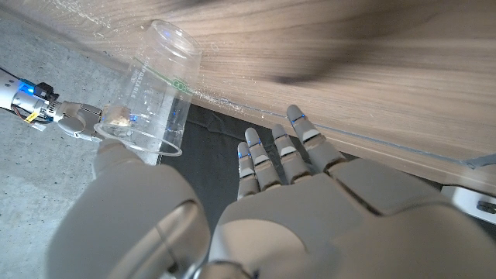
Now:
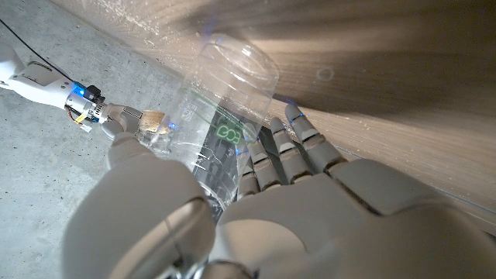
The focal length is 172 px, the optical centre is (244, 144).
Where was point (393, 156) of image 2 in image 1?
[281, 103]
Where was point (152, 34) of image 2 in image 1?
[103, 27]
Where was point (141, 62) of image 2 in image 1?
[83, 58]
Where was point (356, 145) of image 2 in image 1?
[265, 102]
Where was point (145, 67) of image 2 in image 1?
[88, 63]
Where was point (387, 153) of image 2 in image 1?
[278, 101]
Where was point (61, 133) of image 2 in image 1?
out of view
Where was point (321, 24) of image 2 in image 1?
[197, 22]
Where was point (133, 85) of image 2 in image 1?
[77, 83]
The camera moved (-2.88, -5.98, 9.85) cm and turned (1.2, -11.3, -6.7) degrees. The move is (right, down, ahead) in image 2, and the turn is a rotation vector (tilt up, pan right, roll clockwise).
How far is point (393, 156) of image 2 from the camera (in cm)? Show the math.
Match in image 1: (281, 103)
Lens distortion: small
Without the rotation = (281, 103) rotated by (-1.2, 11.3, 6.7) degrees = (323, 111)
Shift in x = 323 - 393 = -70 px
Pixels from centre = 323 - 244 = 79 px
Depth = (focal length × move right - pixels from centre × move ahead) / shift = (172 × (-2.88) - 79 × 9.85) / (-70) = (-495.36 - 778.15) / (-70) = -1273.51 / (-70) = 18.2 cm
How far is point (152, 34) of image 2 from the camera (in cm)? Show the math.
Match in image 1: (103, 27)
Lens distortion: small, but non-square pixels can throw off triangulation
Depth by eye ≈ 22.5 cm
